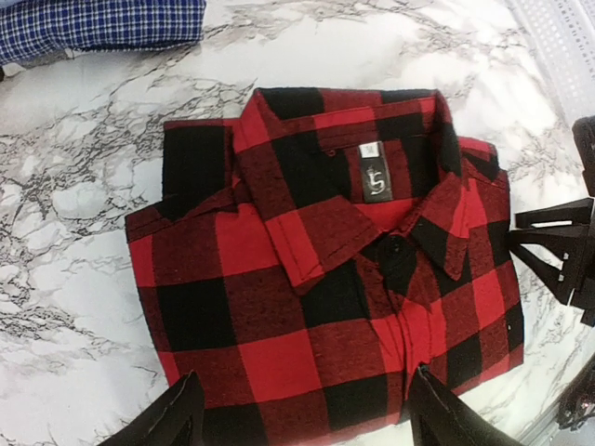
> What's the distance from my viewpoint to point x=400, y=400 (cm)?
17.2 centimetres
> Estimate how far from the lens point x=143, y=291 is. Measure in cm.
15.4 centimetres
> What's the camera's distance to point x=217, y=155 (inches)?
6.8 inches
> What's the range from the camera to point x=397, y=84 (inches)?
9.1 inches
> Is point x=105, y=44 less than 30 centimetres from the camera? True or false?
true
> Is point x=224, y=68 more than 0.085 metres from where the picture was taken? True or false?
true
